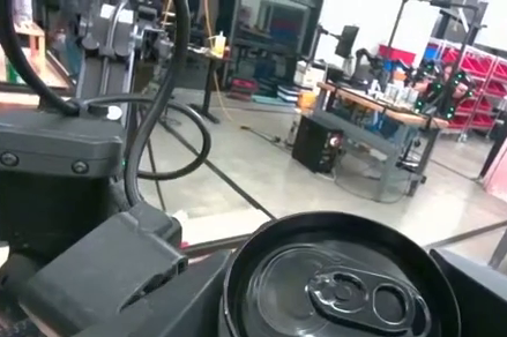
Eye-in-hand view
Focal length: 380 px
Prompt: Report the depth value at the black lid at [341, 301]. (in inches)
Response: Approx. 3.4 inches.

